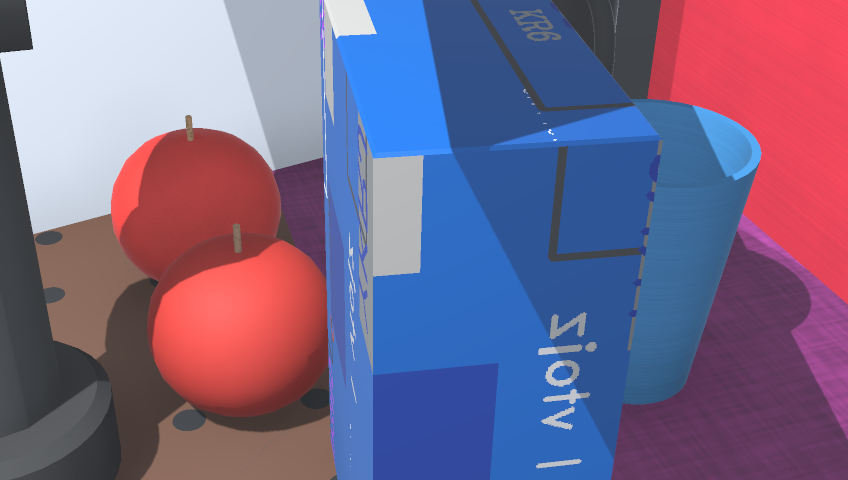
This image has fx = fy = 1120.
the surface at column 545, row 115 depth	23.6 centimeters
the surface at column 545, row 115 distance from the surface at column 497, row 342	5.2 centimeters
distance from camera to the surface at column 562, row 357	25.5 centimeters
depth of the surface at column 329, row 296	35.0 centimeters
